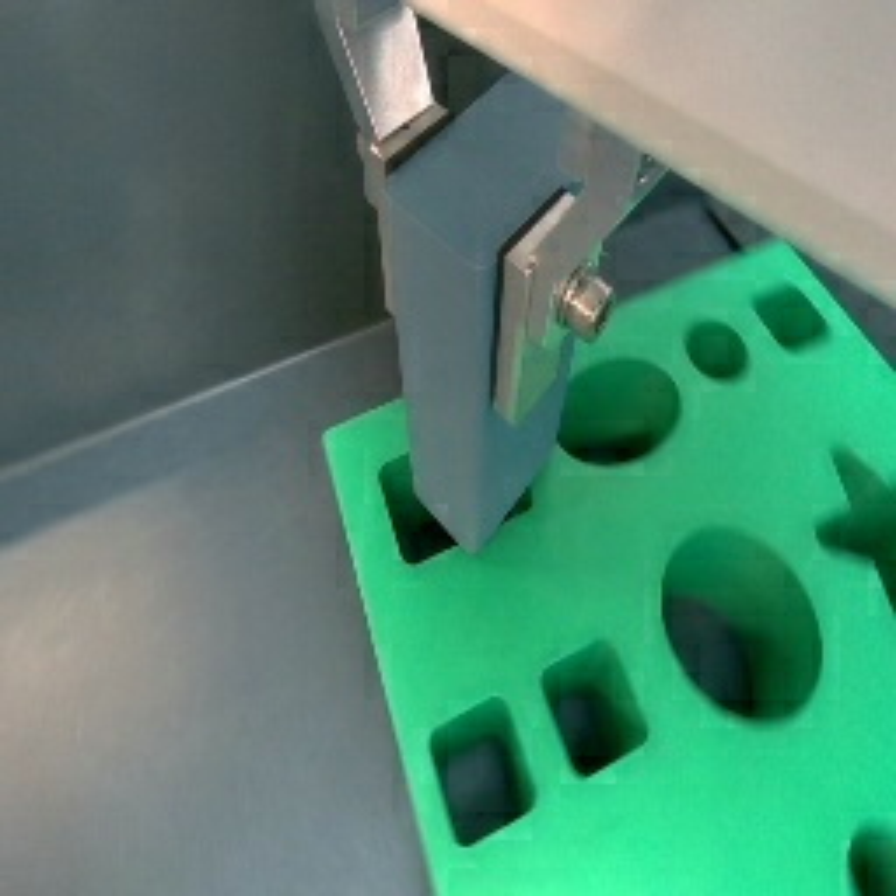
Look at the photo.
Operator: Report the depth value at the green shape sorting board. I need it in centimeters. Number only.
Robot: 17.7
